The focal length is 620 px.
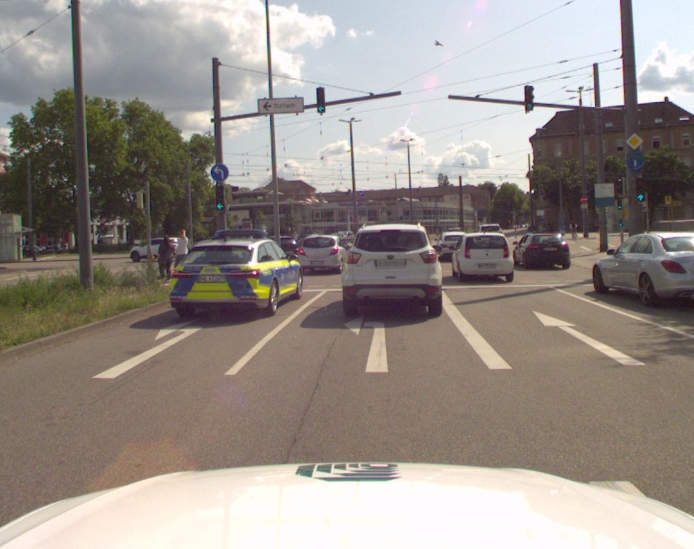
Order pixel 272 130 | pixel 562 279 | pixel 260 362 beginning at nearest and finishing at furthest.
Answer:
pixel 260 362, pixel 562 279, pixel 272 130

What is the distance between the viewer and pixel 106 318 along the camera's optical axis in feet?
36.2

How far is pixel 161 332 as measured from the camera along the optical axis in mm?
10008

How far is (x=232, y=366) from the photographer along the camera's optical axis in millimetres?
7177

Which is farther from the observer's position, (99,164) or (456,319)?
(99,164)

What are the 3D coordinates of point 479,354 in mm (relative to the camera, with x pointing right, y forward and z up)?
(1619, 7791, -953)

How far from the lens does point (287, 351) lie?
8278mm

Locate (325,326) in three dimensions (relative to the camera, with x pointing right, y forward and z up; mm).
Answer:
(-377, 10360, -822)

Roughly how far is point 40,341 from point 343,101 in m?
13.9

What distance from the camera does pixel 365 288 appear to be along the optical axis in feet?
35.2

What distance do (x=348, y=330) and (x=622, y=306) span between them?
5.89 m

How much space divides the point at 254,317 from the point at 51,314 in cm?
385

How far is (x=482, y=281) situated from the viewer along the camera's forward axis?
18.8 m

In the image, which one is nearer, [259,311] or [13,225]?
[259,311]

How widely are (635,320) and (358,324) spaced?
4.59m

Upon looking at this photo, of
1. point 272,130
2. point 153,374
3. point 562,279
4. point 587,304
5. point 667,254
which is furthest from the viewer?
point 272,130

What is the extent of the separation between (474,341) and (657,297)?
534 cm

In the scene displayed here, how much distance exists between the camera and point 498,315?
11.3 meters

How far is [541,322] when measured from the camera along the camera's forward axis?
10.4 m

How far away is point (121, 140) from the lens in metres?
71.6

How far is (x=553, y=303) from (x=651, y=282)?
2.01 meters

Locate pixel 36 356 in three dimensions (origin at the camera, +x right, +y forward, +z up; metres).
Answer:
(-4.05, 8.14, -1.03)

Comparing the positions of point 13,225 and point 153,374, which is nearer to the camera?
point 153,374
